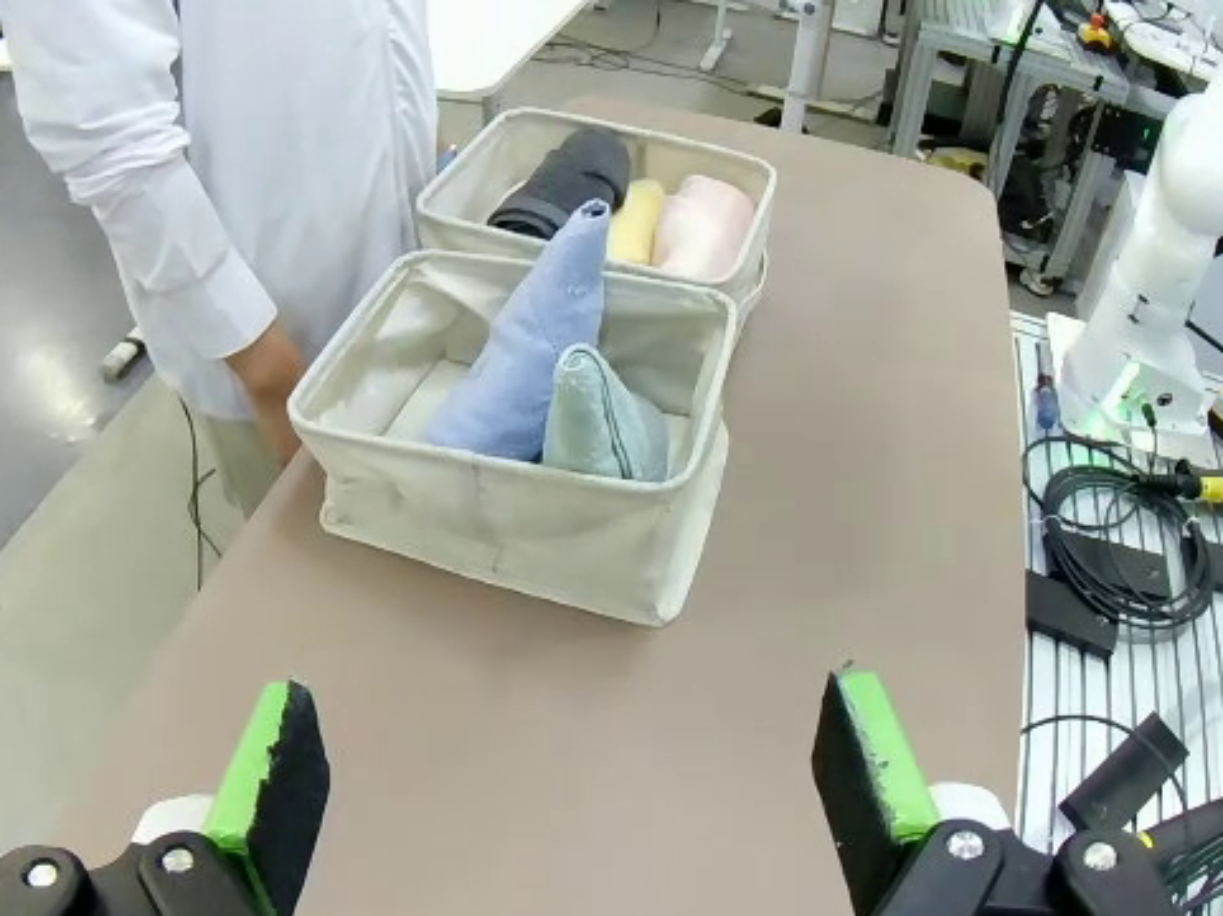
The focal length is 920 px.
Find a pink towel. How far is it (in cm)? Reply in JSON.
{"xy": [706, 224], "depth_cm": 80.8}
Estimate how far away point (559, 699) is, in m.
0.59
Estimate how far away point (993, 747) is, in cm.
56.1
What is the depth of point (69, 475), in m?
1.89
